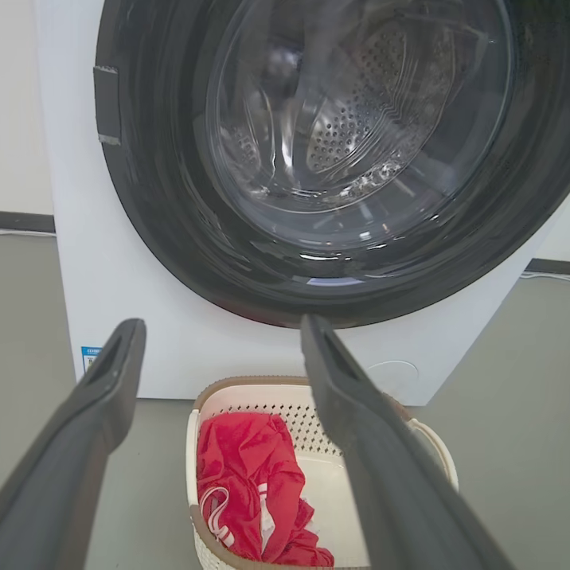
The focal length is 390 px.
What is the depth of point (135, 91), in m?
0.336
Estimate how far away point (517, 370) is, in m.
0.823
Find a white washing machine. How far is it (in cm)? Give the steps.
Pixel: (323, 149)
Opposite edges: (54, 201), (561, 201)
Apparent size = 561 − 54 = 507 px
Actual size ≈ 54.9 cm
Distance from the camera = focal length × actual size / apparent size = 390 × 54.9 / 507 = 42.2 cm
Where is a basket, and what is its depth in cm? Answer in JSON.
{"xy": [278, 396], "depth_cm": 55.6}
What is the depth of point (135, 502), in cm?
51.9
